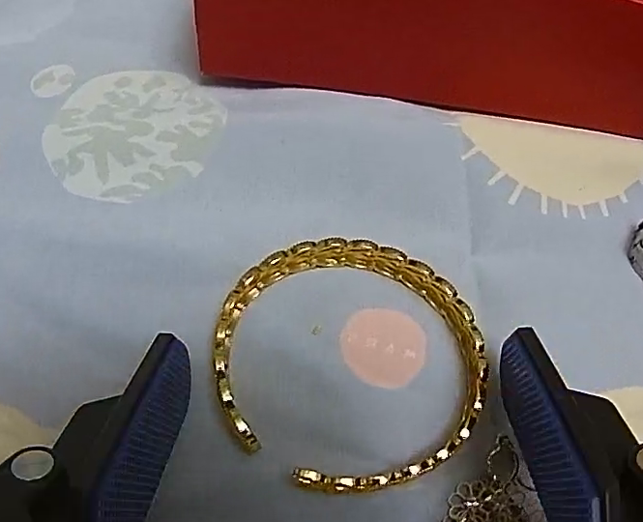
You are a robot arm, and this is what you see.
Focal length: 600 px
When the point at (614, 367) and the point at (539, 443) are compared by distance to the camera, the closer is the point at (539, 443).
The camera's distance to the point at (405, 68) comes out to 0.15 m.
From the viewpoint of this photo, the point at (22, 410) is 0.12 m away.
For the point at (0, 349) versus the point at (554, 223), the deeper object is the point at (554, 223).
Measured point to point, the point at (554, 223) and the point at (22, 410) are 0.14 m apart.
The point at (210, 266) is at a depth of 0.14 m.
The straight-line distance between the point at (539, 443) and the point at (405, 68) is 0.10 m.
